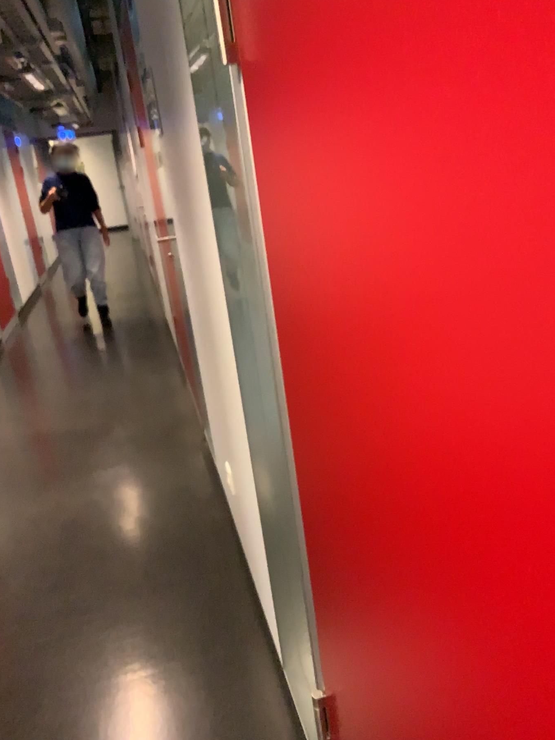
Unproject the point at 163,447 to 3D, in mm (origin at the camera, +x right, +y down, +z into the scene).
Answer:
(-597, 404, 3486)

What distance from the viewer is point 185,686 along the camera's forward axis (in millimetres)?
1872

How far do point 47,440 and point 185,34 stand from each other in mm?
2894

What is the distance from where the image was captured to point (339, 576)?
0.87m

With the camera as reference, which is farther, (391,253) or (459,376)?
(391,253)

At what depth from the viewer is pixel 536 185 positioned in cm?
29

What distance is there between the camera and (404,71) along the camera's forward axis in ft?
1.31

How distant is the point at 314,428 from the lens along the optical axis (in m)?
0.84

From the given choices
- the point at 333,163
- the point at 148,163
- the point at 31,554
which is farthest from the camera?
the point at 148,163

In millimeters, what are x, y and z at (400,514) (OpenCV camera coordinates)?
(107, 125, 575)

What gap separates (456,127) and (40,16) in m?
3.81

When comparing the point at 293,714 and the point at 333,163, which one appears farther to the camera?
the point at 293,714

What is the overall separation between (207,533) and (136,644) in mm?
594

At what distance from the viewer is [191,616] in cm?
215

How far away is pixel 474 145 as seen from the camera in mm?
336

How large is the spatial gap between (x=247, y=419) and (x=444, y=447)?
1.17m

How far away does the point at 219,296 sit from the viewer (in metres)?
1.79

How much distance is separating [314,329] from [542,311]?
1.43ft

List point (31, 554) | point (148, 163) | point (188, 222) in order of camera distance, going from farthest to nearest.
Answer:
point (148, 163) > point (31, 554) > point (188, 222)

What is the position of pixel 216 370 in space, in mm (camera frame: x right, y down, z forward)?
(-197, 0, 2136)

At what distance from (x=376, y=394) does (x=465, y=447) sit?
16cm

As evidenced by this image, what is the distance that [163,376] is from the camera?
4.75 m

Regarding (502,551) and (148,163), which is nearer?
(502,551)
